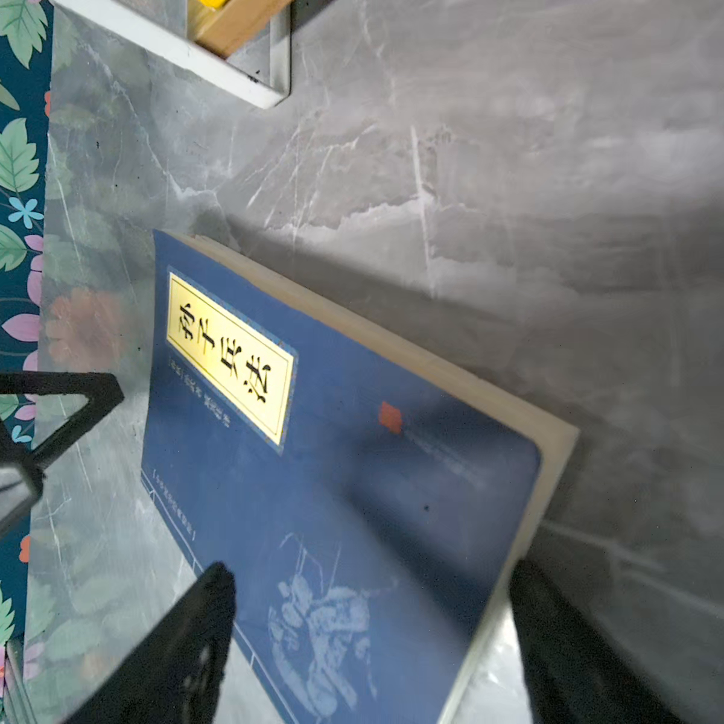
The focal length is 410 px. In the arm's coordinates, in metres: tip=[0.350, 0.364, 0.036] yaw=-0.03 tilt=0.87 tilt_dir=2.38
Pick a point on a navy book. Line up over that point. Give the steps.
Navy book: at (344, 469)
Spot straight below the gripper: (395, 562)
Gap right in the image ≈ -0.017 m
Gap up in the image ≈ 0.020 m
Image right, in the arm's axes = (cos(yaw), sin(yaw)) = (cos(-0.03), sin(-0.03)) = (1.000, -0.030)
Image up, in the arm's axes = (-sin(yaw), cos(yaw)) = (0.030, 1.000)
Move = gap right × image right + gap up × image up = -0.017 × (1.000, -0.030) + 0.020 × (0.030, 1.000) = (-0.016, 0.021) m
Target = tip + move = (0.350, 0.364) + (-0.016, 0.021) = (0.334, 0.385) m
Length of the move = √((-0.016)² + 0.021²) = 0.026 m
Already lined up (within 0.02 m)? 0.026 ≥ 0.02, so no
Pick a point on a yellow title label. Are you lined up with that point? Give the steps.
Yellow title label: at (243, 363)
Spot straight below the gripper: (395, 562)
Gap right in the image ≈ -0.064 m
Gap up in the image ≈ 0.049 m
Image right, in the arm's axes = (cos(yaw), sin(yaw)) = (cos(-0.03), sin(-0.03)) = (1.000, -0.030)
Image up, in the arm's axes = (-sin(yaw), cos(yaw)) = (0.030, 1.000)
Move = gap right × image right + gap up × image up = -0.064 × (1.000, -0.030) + 0.049 × (0.030, 1.000) = (-0.063, 0.051) m
Target = tip + move = (0.350, 0.364) + (-0.063, 0.051) = (0.287, 0.415) m
Length of the move = √((-0.063)² + 0.051²) = 0.081 m
Lined up (within 0.02 m)? 0.081 ≥ 0.02, so no
